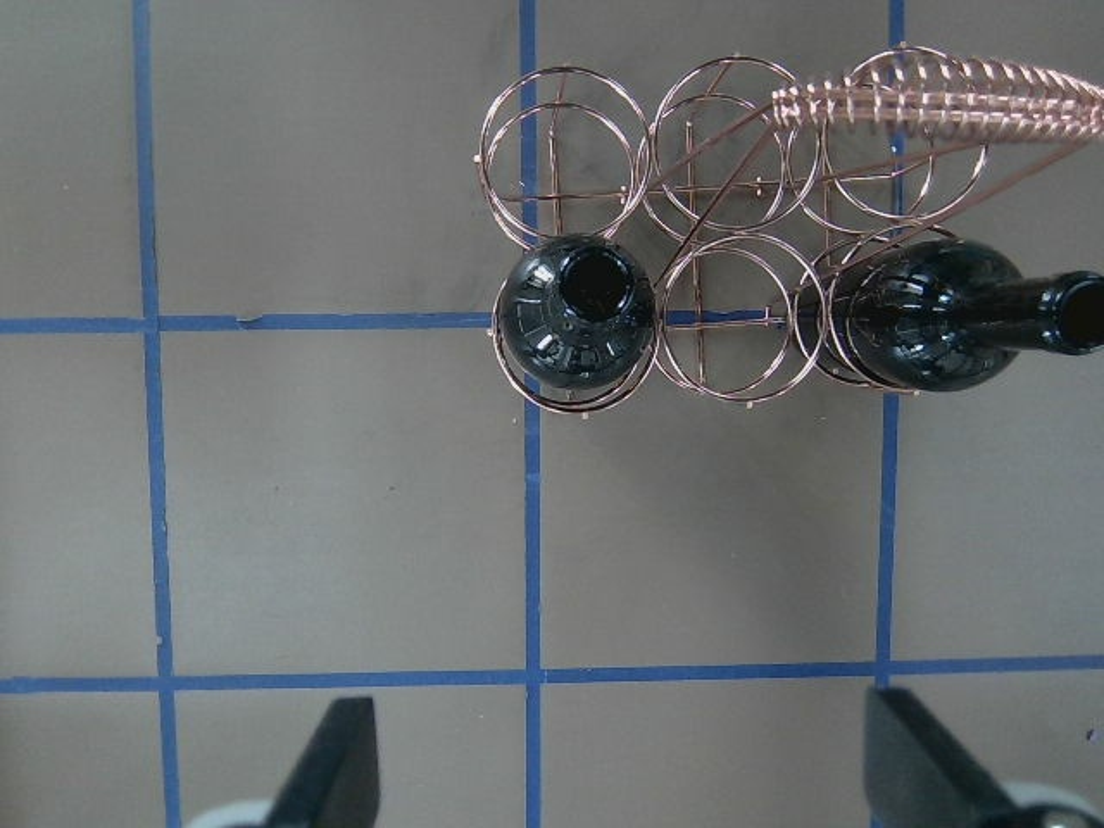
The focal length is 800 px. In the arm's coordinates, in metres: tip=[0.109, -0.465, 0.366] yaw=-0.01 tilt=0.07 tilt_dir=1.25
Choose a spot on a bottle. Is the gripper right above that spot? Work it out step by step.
Bottle: pixel (577, 302)
Where the gripper would land: (564, 486)
Offset right in the picture ≈ -0.002 m
Offset up in the picture ≈ 0.093 m
Picture right, in the arm's axes = (cos(yaw), sin(yaw)) = (cos(-0.01), sin(-0.01)) = (1.000, -0.010)
Picture up, in the arm's axes = (-sin(yaw), cos(yaw)) = (0.010, 1.000)
Move = offset right × picture right + offset up × picture up = -0.002 × (1.000, -0.010) + 0.093 × (0.010, 1.000) = (-0.001, 0.093) m
Target = tip + move = (0.109, -0.465) + (-0.001, 0.093) = (0.108, -0.372) m
Distance to move = √((-0.001)² + 0.093²) = 0.093 m
Lined up (within 0.02 m)? 0.093 ≥ 0.02, so no
